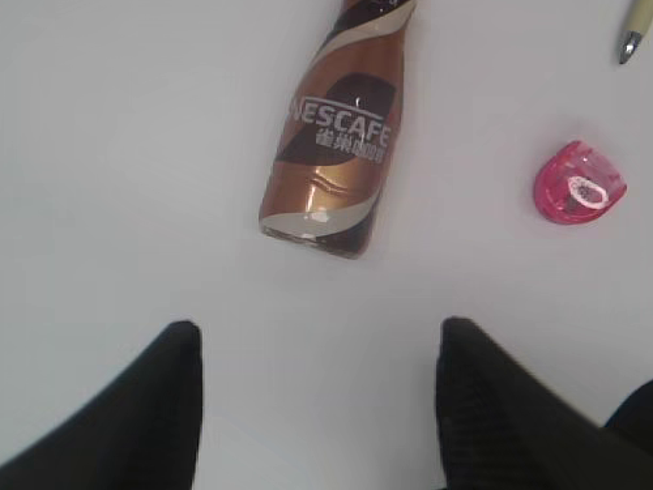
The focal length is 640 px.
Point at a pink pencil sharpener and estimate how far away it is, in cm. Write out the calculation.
Position in the image: (580, 184)
Edge pixels: (544, 216), (606, 160)
Size in pixels = sqrt((606 - 544)^2 + (216 - 160)^2) = 84 px
True size ≈ 4.1 cm
Depth = focal length * true size / size in pixels = 640 * 4.1 / 84 = 31.2 cm
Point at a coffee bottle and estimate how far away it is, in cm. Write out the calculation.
Position in the image: (336, 149)
Edge pixels: (306, 73), (401, 100)
Size in pixels = sqrt((401 - 306)^2 + (100 - 73)^2) = 99 px
True size ≈ 4.8 cm
Depth = focal length * true size / size in pixels = 640 * 4.8 / 99 = 31.0 cm
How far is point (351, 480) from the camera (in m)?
0.342
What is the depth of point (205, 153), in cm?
36.1
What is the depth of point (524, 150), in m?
0.343
